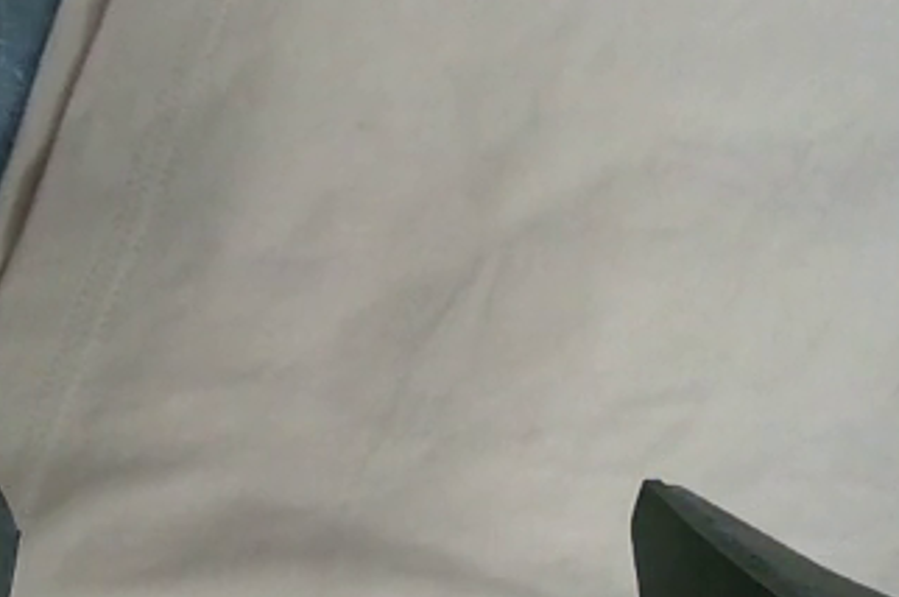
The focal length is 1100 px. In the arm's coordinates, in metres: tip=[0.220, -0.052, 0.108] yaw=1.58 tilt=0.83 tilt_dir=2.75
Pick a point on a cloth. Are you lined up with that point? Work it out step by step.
Cloth: at (559, 104)
Spot straight below the gripper: (147, 411)
Error right in the picture ≈ 0.104 m
Error up in the picture ≈ 0.070 m
Picture right, in the arm's axes = (cos(yaw), sin(yaw)) = (cos(1.58), sin(1.58)) = (-0.009, 1.000)
Picture up, in the arm's axes = (-sin(yaw), cos(yaw)) = (-1.000, -0.009)
Move = error right * picture right + error up * picture up = 0.104 * (-0.009, 1.000) + 0.070 * (-1.000, -0.009) = (-0.071, 0.103) m
Target = tip + move = (0.220, -0.052) + (-0.071, 0.103) = (0.149, 0.051) m
Distance to move = sqrt((-0.071)^2 + 0.103^2) = 0.125 m
Lined up (within 0.02 m)? 0.125 >= 0.02, so no
